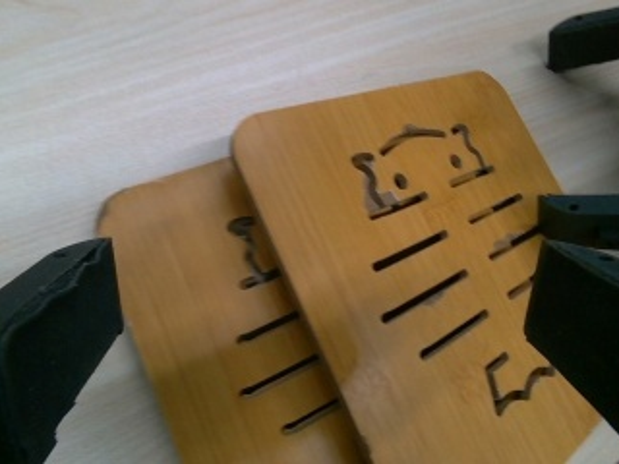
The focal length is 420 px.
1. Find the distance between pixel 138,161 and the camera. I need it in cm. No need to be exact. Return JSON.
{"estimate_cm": 14}
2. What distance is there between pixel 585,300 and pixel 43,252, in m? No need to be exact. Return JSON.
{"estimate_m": 0.14}
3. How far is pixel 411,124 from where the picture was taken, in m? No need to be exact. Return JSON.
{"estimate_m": 0.16}
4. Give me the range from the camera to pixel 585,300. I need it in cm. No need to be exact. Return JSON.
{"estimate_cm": 7}
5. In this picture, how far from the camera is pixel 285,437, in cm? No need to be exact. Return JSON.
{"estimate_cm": 12}
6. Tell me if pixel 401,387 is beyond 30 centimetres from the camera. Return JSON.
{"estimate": false}
